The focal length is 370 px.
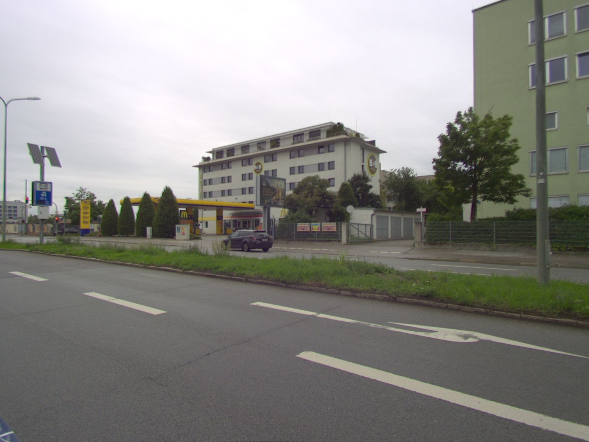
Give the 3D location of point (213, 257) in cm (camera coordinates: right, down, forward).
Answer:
(-284, 124, 1266)

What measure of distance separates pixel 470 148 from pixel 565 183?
40.5 ft

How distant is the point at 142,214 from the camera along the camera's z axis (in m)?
46.3

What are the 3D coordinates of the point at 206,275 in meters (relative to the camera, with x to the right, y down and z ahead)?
(-2.46, 1.48, 10.06)

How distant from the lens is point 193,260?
38.6 ft

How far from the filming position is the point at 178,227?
39.7 m

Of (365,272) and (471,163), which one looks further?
(471,163)

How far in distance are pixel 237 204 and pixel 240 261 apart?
5348 cm

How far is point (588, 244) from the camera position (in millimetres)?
19339

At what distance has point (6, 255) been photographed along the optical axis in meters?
19.1

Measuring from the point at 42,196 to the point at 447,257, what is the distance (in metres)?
23.9

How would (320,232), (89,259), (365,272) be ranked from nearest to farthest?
(365,272) → (89,259) → (320,232)

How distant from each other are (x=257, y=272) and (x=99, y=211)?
63.4 m

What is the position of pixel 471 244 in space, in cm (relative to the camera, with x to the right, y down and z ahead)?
(1033, 135, 2241)

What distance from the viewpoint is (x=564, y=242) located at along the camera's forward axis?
20.2m

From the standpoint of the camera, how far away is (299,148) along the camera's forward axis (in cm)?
6340

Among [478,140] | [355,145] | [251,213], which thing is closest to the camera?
[478,140]

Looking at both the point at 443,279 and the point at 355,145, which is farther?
the point at 355,145

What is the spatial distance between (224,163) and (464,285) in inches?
2827

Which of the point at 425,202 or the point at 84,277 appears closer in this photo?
the point at 84,277

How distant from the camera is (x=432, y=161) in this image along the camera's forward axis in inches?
894

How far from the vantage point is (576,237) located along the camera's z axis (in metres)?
19.8

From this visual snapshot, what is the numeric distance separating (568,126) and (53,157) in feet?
116
